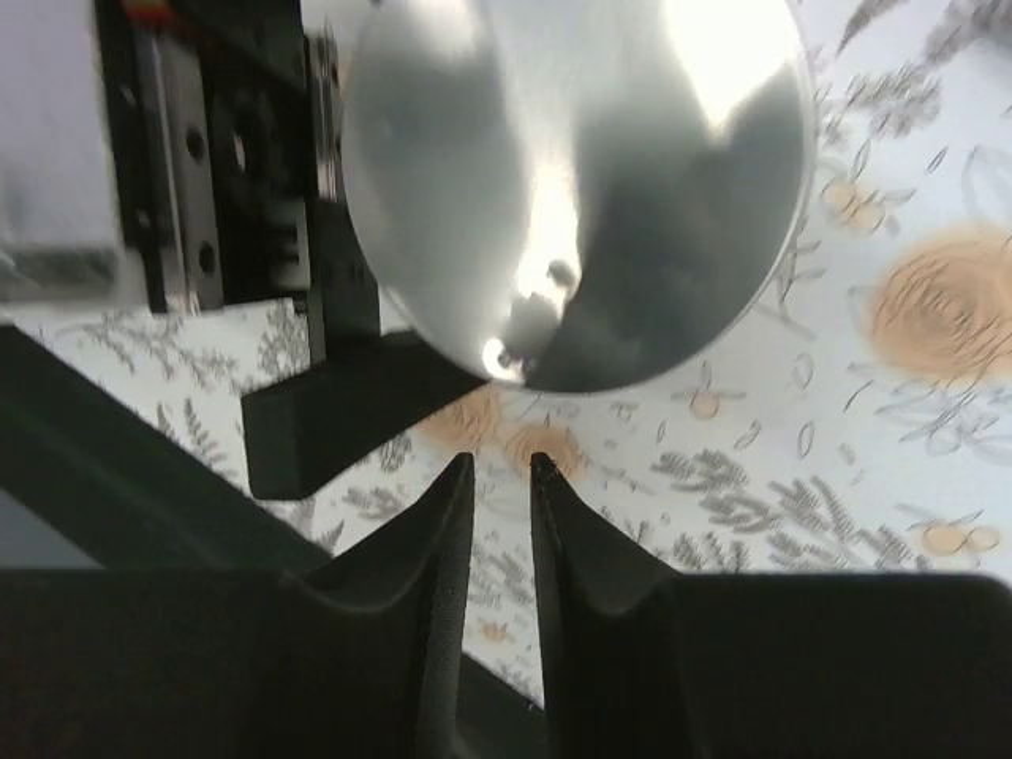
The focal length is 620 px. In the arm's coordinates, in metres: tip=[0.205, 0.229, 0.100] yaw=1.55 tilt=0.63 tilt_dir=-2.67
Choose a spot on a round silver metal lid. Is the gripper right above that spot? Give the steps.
Round silver metal lid: at (577, 173)
Where the gripper would land: (581, 368)
Error right in the picture ≈ 0.021 m
Error up in the picture ≈ 0.066 m
Picture right, in the arm's axes = (cos(yaw), sin(yaw)) = (cos(1.55), sin(1.55)) = (0.021, 1.000)
Picture up, in the arm's axes = (-sin(yaw), cos(yaw)) = (-1.000, 0.021)
Move = error right × picture right + error up × picture up = 0.021 × (0.021, 1.000) + 0.066 × (-1.000, 0.021) = (-0.066, 0.022) m
Target = tip + move = (0.205, 0.229) + (-0.066, 0.022) = (0.139, 0.251) m
Length of the move = √((-0.066)² + 0.022²) = 0.070 m
Lined up (within 0.02 m)? 0.070 ≥ 0.02, so no
